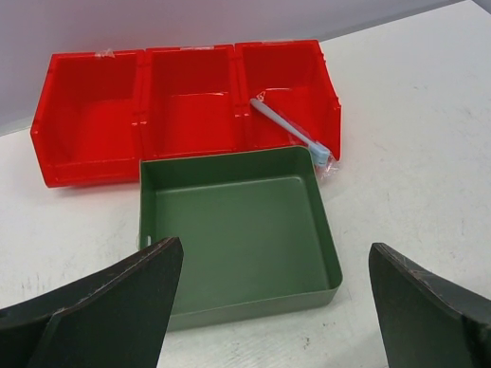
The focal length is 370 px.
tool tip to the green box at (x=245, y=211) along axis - 20.6cm
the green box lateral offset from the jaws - 4.9cm to the left
